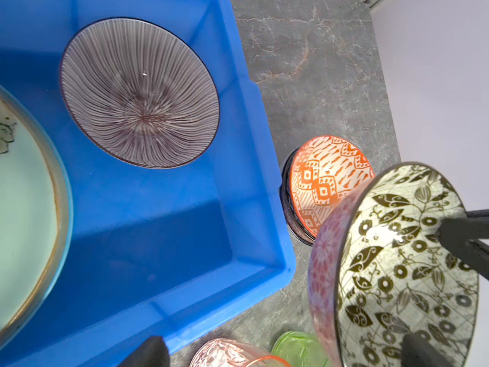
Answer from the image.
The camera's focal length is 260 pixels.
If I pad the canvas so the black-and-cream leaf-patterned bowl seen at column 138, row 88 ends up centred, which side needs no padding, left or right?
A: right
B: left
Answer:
A
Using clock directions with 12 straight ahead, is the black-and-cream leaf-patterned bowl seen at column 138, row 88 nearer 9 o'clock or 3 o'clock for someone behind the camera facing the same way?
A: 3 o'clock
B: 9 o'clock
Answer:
B
